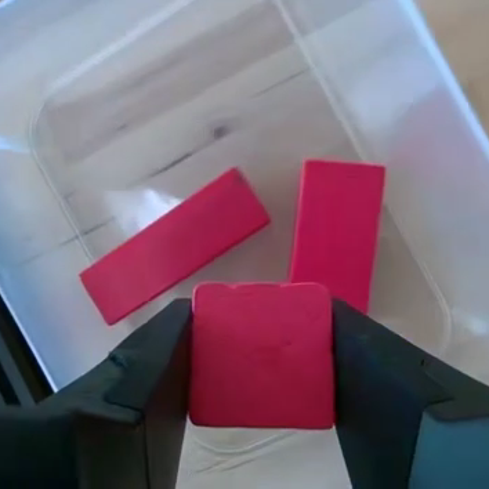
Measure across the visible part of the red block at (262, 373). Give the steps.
Real size ≈ 2.9 cm
Endpoints: (262, 283), (262, 427)
Size in the image = 427 - 283 = 144 px
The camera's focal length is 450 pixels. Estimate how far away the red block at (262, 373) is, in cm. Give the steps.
Depth = focal length * real size / size in the image = 450 * 2.9 / 144 = 9.1 cm
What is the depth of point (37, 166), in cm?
19.6
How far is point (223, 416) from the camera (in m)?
0.089
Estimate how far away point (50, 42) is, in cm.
18.9
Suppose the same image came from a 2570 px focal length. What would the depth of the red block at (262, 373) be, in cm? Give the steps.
Depth = focal length * real size / size in the image = 2570 * 2.9 / 144 = 51.8 cm
